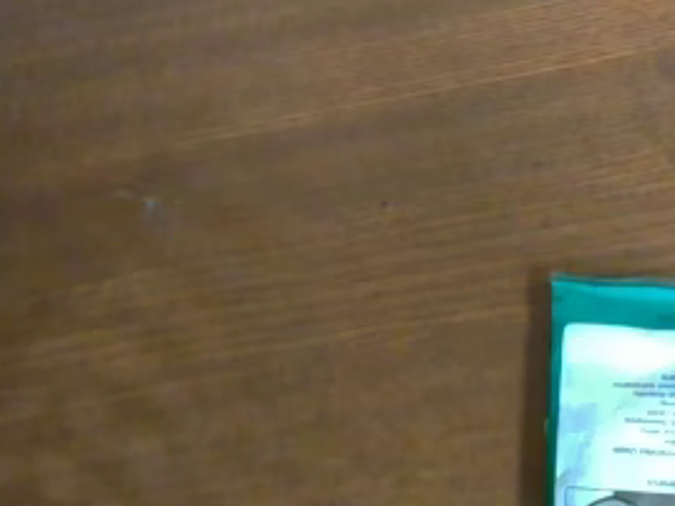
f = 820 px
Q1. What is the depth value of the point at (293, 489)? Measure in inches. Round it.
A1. Around 13 in

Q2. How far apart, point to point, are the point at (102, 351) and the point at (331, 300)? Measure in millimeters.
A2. Around 103 mm

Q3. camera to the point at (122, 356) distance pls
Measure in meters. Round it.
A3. Around 0.37 m

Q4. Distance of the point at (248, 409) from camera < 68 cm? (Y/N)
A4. Y

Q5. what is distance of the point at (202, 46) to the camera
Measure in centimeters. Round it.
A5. Around 41 cm

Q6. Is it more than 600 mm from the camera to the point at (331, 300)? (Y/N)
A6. N

